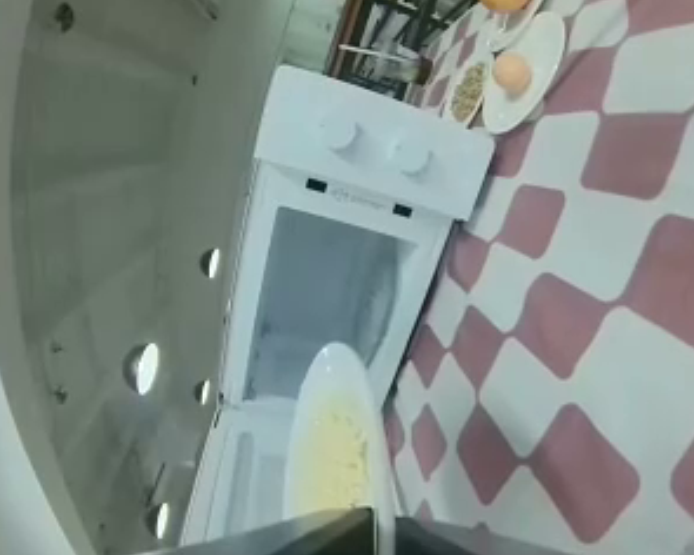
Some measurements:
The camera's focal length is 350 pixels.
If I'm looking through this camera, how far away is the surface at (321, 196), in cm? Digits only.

40.5

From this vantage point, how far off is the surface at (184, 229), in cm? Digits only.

475.1

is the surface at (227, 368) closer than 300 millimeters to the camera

No

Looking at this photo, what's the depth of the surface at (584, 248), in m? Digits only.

0.227

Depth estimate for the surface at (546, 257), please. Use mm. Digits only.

266

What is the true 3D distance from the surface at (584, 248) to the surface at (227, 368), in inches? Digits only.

17.1

